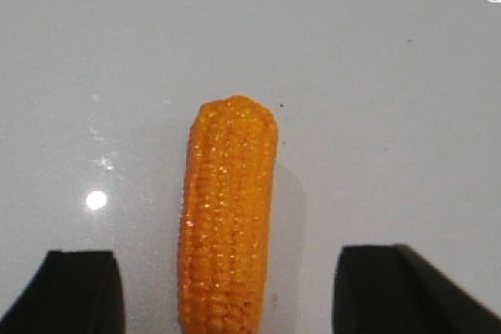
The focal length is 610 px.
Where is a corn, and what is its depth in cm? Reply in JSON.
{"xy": [234, 130], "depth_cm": 30.0}
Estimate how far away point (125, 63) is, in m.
0.393
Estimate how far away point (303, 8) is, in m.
0.409
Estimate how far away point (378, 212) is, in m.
0.315
